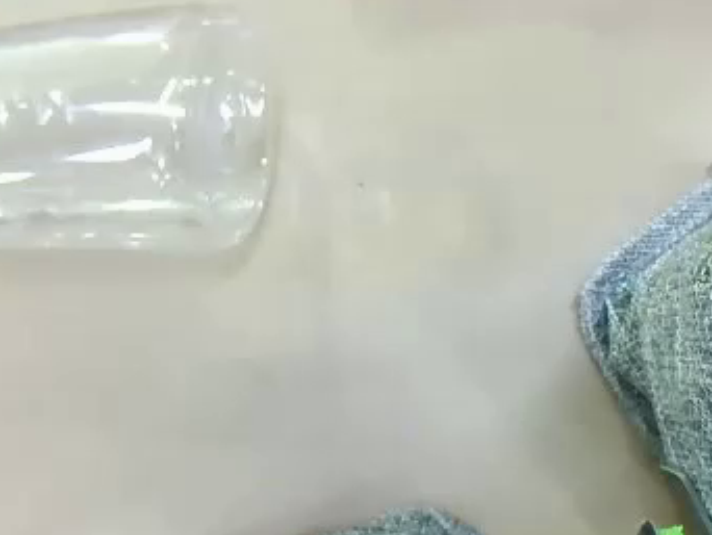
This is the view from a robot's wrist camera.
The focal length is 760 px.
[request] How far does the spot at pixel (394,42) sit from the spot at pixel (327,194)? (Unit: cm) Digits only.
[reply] 6
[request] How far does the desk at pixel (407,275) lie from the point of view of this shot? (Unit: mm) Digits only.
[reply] 259
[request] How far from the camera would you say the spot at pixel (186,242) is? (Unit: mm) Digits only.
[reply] 280
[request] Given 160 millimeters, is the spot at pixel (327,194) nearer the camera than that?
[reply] No
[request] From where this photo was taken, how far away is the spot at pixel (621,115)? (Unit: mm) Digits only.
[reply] 256
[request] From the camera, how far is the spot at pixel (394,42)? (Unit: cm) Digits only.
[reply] 28
